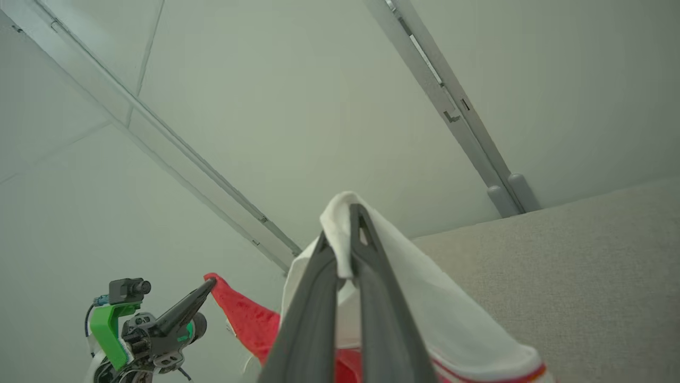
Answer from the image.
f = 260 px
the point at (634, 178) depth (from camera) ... 44.7 cm
